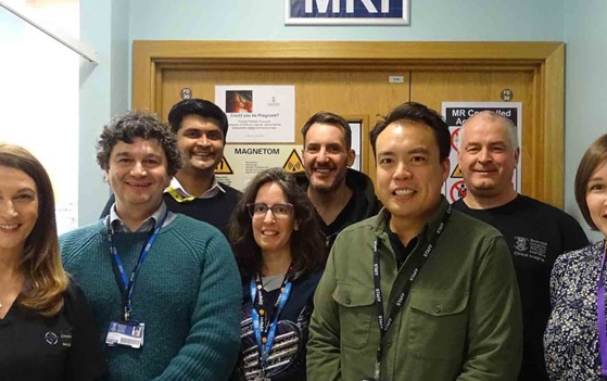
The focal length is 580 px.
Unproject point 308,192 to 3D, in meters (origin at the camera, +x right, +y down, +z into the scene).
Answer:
(0.02, 0.01, 2.51)

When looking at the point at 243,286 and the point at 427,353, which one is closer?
the point at 427,353

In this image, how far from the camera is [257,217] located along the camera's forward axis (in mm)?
2031

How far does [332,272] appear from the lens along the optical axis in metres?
1.81

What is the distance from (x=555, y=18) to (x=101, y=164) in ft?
7.81

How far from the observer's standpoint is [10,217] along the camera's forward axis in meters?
1.58

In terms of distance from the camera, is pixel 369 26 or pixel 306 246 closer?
pixel 306 246

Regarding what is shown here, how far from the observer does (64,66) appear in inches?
135

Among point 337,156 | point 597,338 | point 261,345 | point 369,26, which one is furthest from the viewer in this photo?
point 369,26

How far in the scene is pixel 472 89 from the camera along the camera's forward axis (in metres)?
3.13

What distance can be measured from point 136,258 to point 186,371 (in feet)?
1.26

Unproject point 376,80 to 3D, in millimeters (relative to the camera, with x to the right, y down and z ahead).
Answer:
(395, -594, 3158)

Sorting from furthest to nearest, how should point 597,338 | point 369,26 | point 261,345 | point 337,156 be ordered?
point 369,26 > point 337,156 > point 261,345 > point 597,338

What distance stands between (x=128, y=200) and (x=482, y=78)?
6.88 feet

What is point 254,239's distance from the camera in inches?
81.5

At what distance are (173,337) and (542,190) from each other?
216 cm

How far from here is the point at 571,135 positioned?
2.89 meters

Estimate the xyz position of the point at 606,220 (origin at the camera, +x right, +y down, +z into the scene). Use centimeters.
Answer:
(81, 8, 153)

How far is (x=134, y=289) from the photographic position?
1739mm

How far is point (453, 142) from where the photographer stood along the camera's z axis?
10.2ft

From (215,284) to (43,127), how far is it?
222 cm

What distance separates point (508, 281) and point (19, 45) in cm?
310

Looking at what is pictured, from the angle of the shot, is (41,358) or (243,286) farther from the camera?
(243,286)
